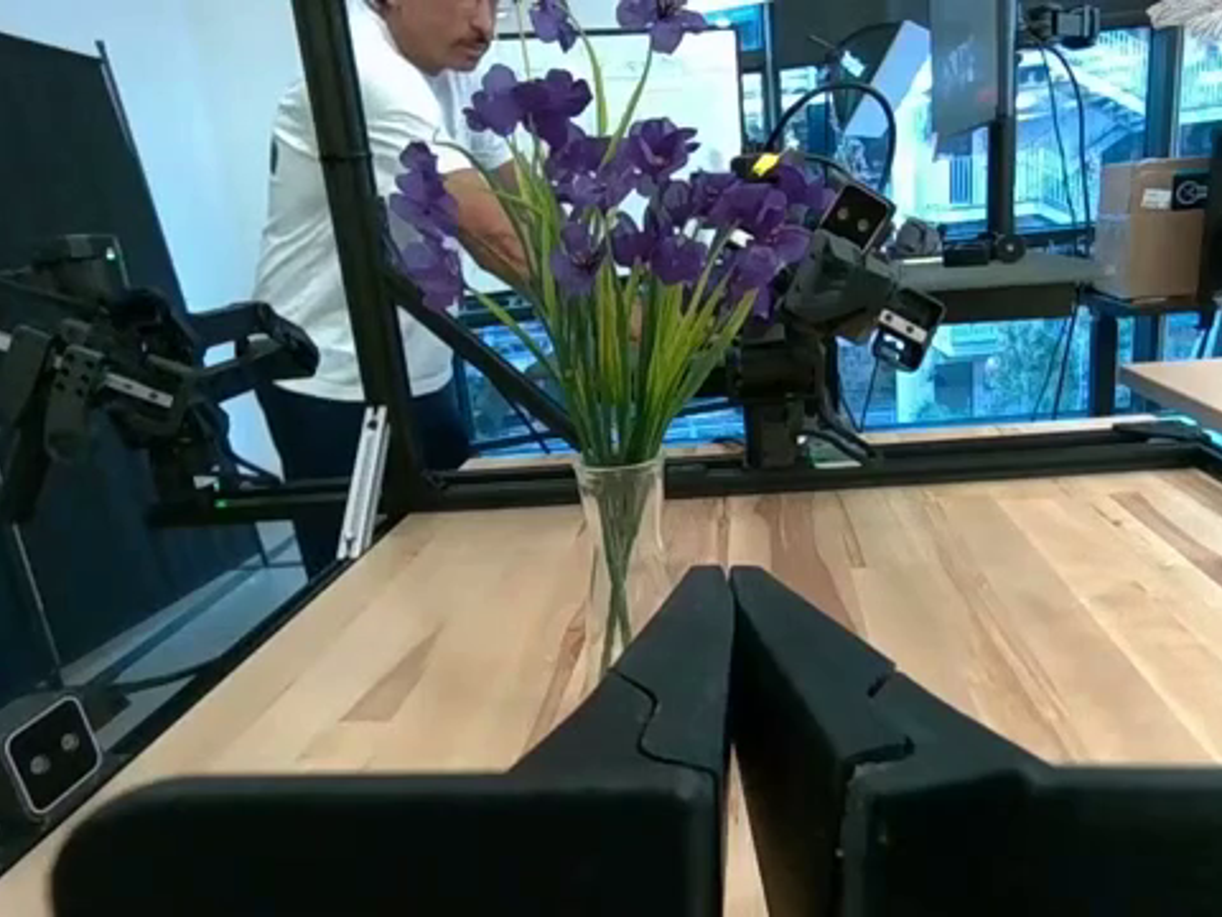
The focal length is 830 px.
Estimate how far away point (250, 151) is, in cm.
295.5
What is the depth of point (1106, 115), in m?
3.065
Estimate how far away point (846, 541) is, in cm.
64.1
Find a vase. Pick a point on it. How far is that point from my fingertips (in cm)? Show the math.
Where the fingertips would meet: at (733, 602), depth: about 10.9 cm
Vase: at (622, 492), depth: about 39.9 cm
Forward = object depth - fingertip depth = 39.9 - 10.9 = 29.0 cm
Right of the fingertips: about -2.5 cm
Down from the fingertips: about -0.3 cm
Straight-line distance = sqrt(forward^2 + right^2 + down^2) = sqrt(29.0^2 + (-2.5)^2 + (-0.3)^2) = 29.1 cm
